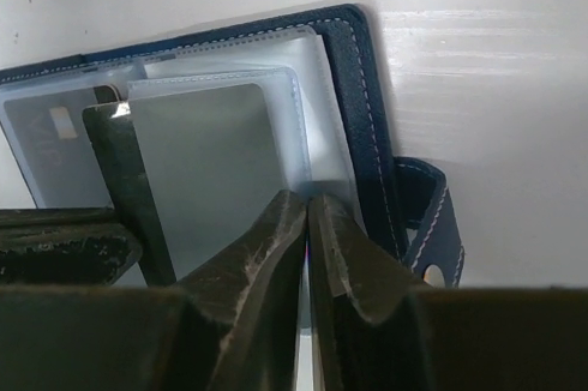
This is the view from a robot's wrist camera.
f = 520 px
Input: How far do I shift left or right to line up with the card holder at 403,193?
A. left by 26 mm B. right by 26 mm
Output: B.
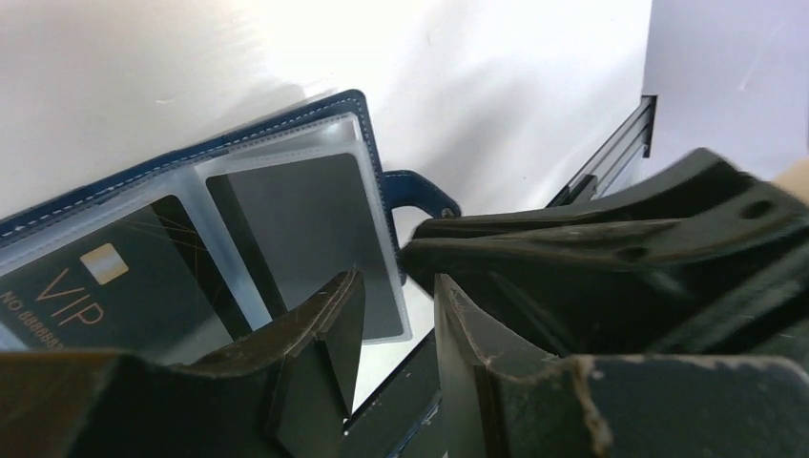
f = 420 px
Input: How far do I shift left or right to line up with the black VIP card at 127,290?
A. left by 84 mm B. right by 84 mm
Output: A.
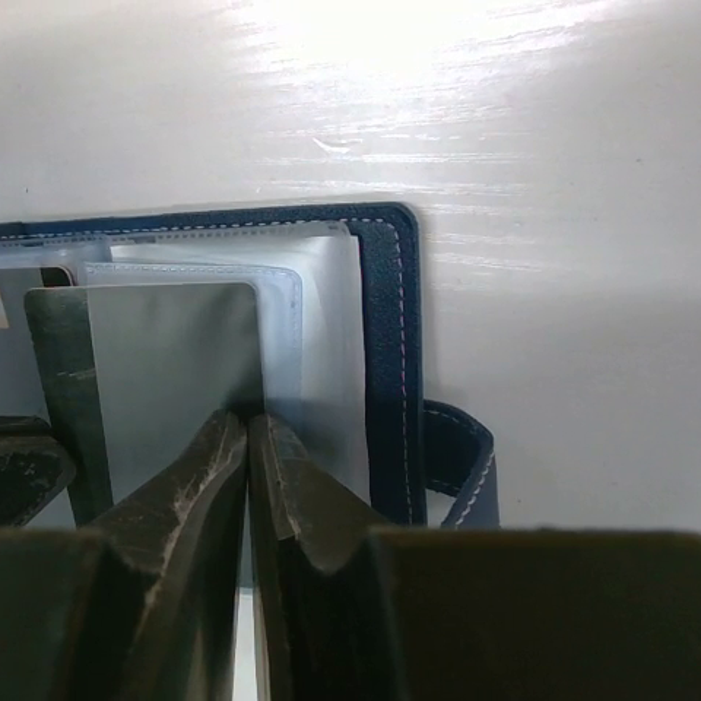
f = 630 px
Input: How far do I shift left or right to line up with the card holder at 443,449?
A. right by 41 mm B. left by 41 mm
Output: A.
